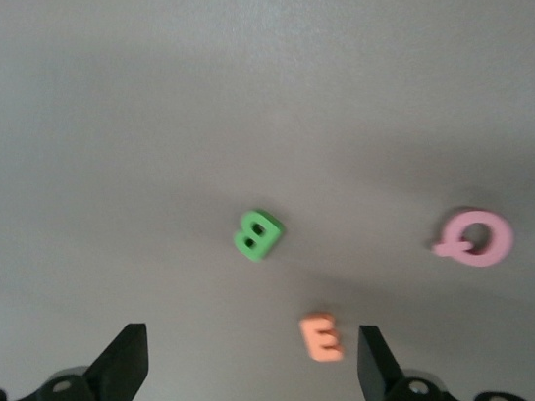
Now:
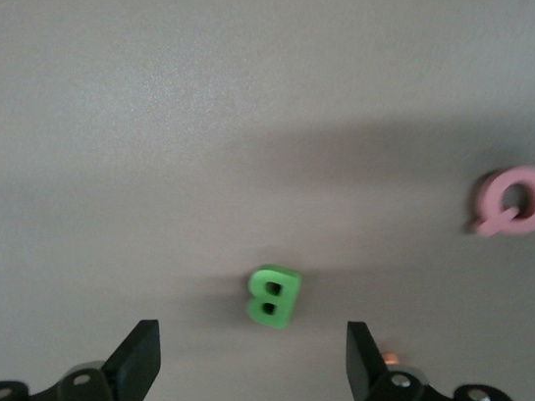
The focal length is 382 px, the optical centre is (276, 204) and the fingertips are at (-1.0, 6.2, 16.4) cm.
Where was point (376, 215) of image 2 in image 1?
[360, 205]
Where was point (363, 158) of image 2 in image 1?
[366, 156]
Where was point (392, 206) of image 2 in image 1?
[375, 202]
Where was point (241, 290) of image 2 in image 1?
[234, 219]
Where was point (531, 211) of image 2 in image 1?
[483, 250]
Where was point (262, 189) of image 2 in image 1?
[278, 151]
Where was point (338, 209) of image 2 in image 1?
[331, 189]
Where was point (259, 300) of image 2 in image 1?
[244, 233]
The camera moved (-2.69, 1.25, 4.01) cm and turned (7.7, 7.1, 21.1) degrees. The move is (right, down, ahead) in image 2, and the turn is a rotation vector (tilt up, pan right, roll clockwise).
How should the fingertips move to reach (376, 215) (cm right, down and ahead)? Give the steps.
In image 1: (360, 205)
Lens distortion: small
Without the rotation = (360, 205) rotated by (-7.7, -7.1, -21.1) degrees = (317, 234)
Disparity in x = 317 - 376 = -59 px
Pixels from centre = 317 - 276 = 41 px
Depth = (focal length × move right - pixels from centre × move ahead) / disparity = (382 × (-2.69) - 41 × 4.01) / (-59) = (-1027.58 - 164.41) / (-59) = -1191.99 / (-59) = 20.2 cm
Right of the camera = (x - centre x) × depth / focal length = (376 - 276) × 20.2 / 382 = 5.3 cm
Down from the camera = (y - centre y) × depth / focal length = (215 - 204) × 20.2 / 382 = 0.6 cm
From the fingertips = (right, down, depth) - fingertips = (5.3, 0.6, 20.2) - (-1.0, 6.2, 16.4) = (6.3, -5.6, 3.8) cm
Between the fingers? no
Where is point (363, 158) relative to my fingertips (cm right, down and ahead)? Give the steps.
In image 1: (366, 156)
Lens distortion: small
Without the rotation = (366, 156) rotated by (-7.7, -7.1, -21.1) degrees = (304, 187)
Disparity in x = 304 - 363 = -59 px
Pixels from centre = 304 - 276 = 28 px
Depth = (focal length × move right - pixels from centre × move ahead) / disparity = (382 × (-2.69) - 28 × 4.01) / (-59) = (-1027.58 - 112.28) / (-59) = -1139.86 / (-59) = 19.3 cm
Right of the camera = (x - centre x) × depth / focal length = (363 - 276) × 19.3 / 382 = 4.4 cm
Down from the camera = (y - centre y) × depth / focal length = (158 - 204) × 19.3 / 382 = -2.3 cm
From the fingertips = (right, down, depth) - fingertips = (4.4, -2.3, 19.3) - (-1.0, 6.2, 16.4) = (5.4, -8.5, 2.9) cm
Between the fingers? no
